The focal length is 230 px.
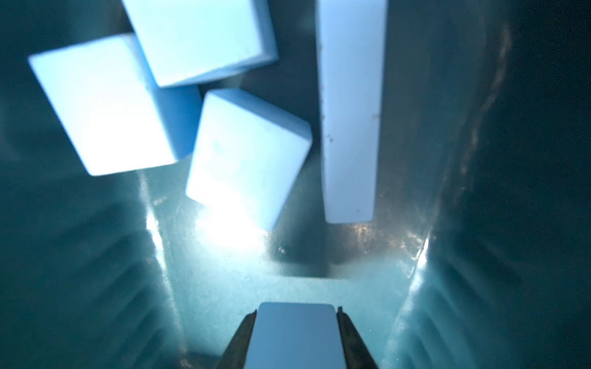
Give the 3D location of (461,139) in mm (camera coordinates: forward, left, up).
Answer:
(87, -63, 16)

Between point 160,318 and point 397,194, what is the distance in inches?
5.31

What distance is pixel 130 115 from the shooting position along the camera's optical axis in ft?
0.20

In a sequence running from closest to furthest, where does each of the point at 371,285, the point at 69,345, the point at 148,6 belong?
the point at 148,6 < the point at 69,345 < the point at 371,285

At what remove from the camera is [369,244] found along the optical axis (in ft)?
0.35

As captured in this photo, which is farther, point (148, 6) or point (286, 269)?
point (286, 269)

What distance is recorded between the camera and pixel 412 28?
0.07 metres

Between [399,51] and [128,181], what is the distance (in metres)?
0.11

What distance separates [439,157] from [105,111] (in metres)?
0.11

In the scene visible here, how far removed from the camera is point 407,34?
7.6 centimetres

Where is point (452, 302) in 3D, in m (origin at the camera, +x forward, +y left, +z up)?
(0.102, -0.071, -0.050)

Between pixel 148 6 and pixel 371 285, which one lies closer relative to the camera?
pixel 148 6

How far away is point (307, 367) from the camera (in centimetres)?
6.4

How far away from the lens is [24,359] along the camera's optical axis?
6.3cm

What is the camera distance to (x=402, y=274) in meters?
0.11

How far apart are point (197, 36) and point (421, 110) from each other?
0.248 ft

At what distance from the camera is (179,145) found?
67mm
